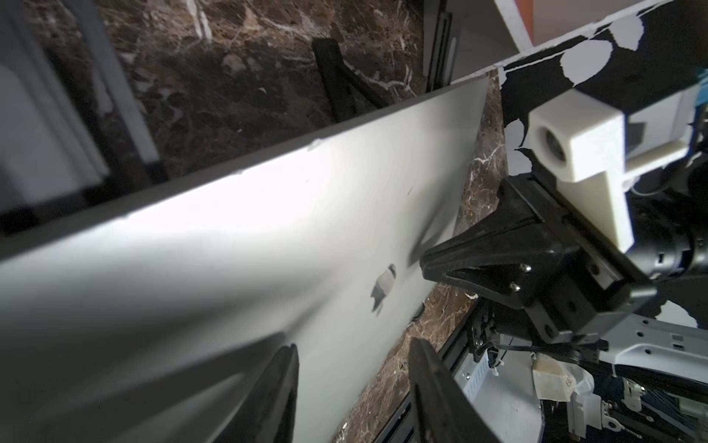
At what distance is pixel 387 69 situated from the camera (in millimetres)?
282

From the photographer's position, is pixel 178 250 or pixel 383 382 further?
pixel 383 382

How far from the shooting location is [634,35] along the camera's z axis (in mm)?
471

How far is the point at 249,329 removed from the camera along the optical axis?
88 mm

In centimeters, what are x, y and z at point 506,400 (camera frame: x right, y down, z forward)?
(33.4, 36.6, 52.3)

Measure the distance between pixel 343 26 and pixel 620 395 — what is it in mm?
1489

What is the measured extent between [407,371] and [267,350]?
0.25m

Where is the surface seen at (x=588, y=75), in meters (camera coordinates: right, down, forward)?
(0.512, -0.277, 0.525)

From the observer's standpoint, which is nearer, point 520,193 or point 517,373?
point 520,193

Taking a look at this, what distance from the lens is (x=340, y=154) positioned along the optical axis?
86mm

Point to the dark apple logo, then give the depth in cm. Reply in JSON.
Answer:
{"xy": [382, 294], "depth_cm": 17.7}

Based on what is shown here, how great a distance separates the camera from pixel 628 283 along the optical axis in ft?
0.41

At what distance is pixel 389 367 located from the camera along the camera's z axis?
0.884 ft

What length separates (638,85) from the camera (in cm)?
9.9

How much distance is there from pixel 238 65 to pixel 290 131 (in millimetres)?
52

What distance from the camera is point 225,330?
80 millimetres

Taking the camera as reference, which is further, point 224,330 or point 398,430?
point 398,430

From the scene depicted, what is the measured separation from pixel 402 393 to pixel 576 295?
21.7 cm
